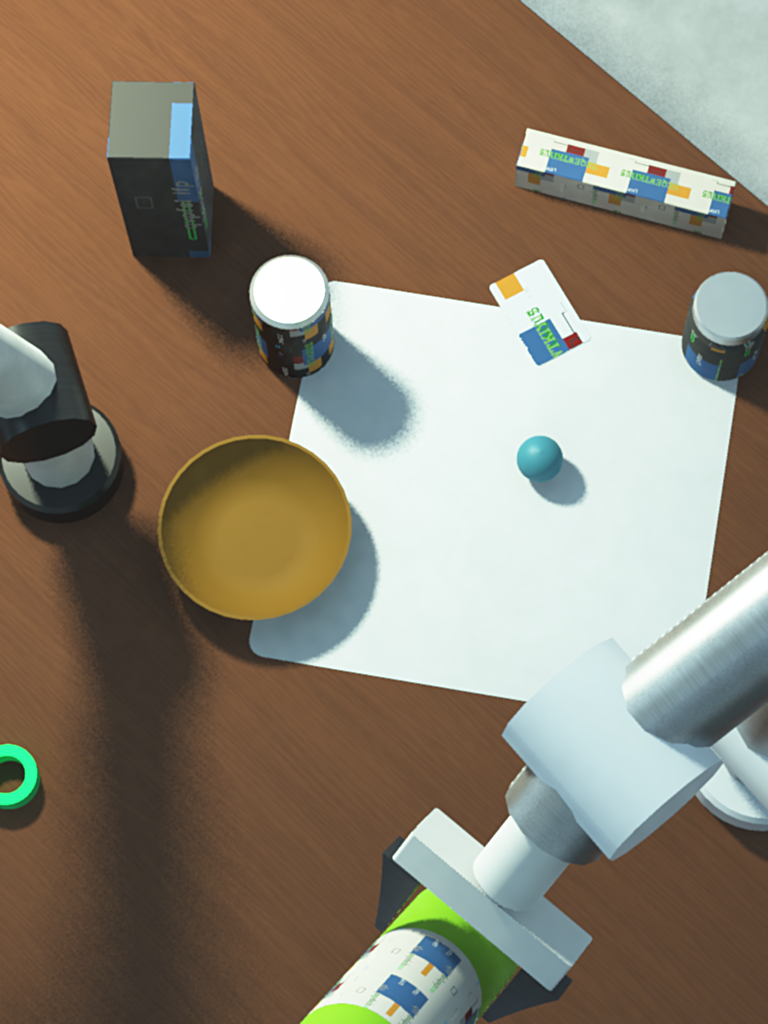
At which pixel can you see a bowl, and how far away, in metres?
[254,527], 2.254 metres

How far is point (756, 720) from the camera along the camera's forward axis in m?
2.00

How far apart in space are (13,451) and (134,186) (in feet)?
0.86

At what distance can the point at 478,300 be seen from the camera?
232.0 cm

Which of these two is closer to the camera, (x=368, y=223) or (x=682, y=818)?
(x=682, y=818)

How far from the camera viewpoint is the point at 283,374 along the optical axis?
229.1cm

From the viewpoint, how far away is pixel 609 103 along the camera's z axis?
93.54 inches

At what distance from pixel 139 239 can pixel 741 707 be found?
0.85 m

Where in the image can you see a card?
[539,312]

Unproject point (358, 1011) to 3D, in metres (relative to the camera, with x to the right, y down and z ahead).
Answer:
(-0.016, 0.319, 1.698)

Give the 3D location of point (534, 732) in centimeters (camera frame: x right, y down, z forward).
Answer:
(9.5, 14.0, 168.4)

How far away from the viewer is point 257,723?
2206 mm

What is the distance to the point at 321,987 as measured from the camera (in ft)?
7.01

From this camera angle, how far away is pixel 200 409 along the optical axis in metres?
2.29

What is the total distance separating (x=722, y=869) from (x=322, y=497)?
1.489 feet

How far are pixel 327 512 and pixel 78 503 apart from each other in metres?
0.21

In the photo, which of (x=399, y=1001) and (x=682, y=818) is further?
(x=682, y=818)

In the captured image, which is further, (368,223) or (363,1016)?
(368,223)

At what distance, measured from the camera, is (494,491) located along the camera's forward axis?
2265 millimetres
